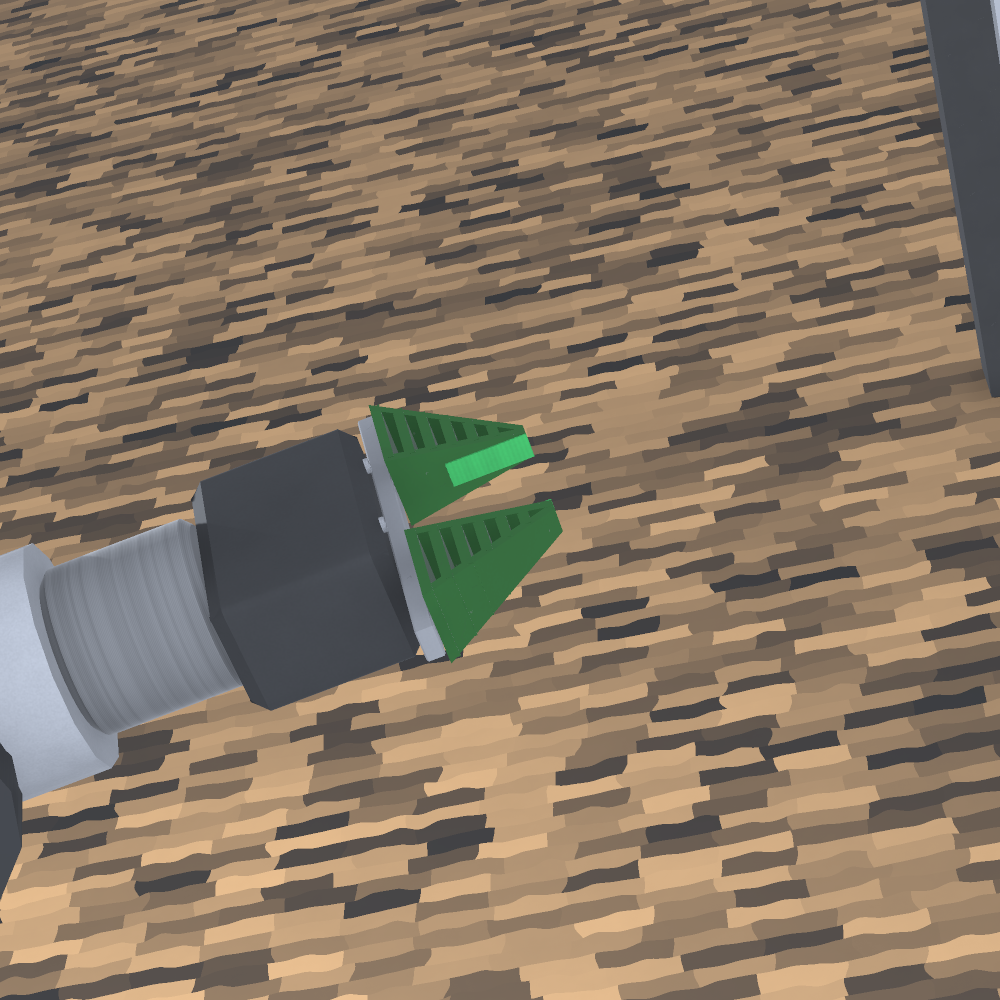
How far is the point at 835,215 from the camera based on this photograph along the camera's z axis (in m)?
3.046

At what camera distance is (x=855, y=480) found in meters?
2.572

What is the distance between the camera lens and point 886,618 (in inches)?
93.33

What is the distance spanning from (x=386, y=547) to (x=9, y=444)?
244.8 cm

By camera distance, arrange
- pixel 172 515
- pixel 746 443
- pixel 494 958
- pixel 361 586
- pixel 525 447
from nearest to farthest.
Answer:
pixel 361 586 < pixel 525 447 < pixel 494 958 < pixel 746 443 < pixel 172 515

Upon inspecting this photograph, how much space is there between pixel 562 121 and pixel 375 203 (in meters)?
0.299

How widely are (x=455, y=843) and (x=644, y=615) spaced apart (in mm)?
348

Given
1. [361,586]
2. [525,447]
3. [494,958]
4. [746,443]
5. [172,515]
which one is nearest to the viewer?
[361,586]

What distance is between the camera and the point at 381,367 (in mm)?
3023

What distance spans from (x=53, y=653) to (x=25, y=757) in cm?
3.3

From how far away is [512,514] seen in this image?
2.426ft

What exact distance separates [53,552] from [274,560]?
2.177m

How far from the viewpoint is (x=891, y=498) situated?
252.9cm

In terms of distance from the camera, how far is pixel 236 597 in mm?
724

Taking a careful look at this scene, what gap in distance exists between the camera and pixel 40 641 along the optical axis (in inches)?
28.71

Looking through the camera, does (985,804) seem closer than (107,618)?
No

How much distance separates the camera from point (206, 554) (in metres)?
0.751

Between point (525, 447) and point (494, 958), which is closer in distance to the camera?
point (525, 447)

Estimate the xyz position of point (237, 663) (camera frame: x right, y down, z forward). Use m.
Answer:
(-0.080, 0.050, 0.736)

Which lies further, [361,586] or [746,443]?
[746,443]

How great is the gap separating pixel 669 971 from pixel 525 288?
48.77 inches

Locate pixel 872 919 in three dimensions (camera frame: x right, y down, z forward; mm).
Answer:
(315, 354, 2049)

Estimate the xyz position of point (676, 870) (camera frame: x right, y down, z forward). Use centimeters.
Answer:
(15.7, 32.9, 215.7)
